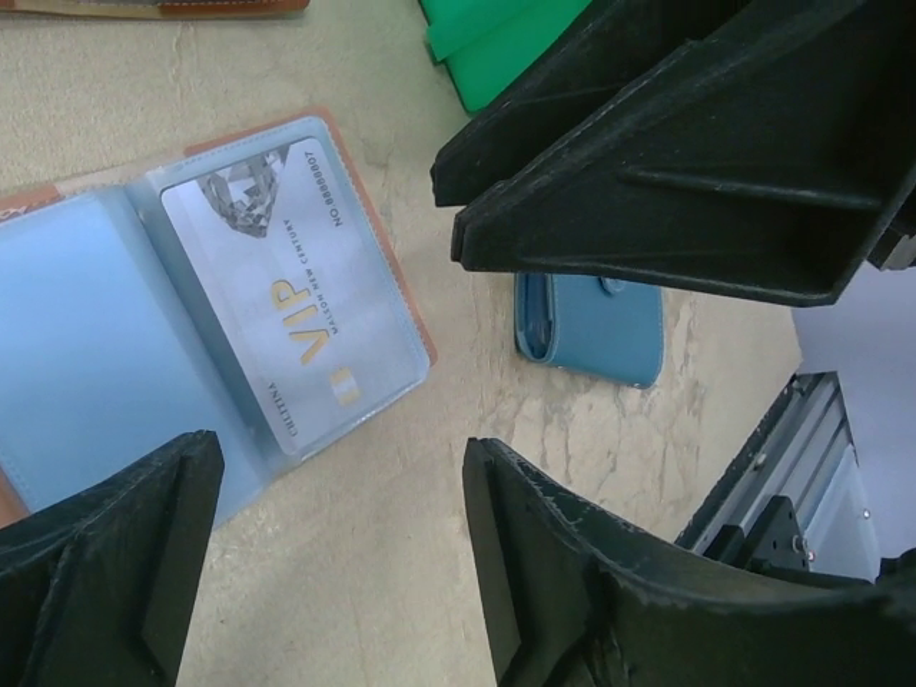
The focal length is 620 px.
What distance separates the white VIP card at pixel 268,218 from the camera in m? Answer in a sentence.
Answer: The distance from the camera to the white VIP card at pixel 268,218 is 0.186m.
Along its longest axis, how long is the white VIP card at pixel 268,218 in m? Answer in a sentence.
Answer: The maximum extent of the white VIP card at pixel 268,218 is roughly 0.089m.
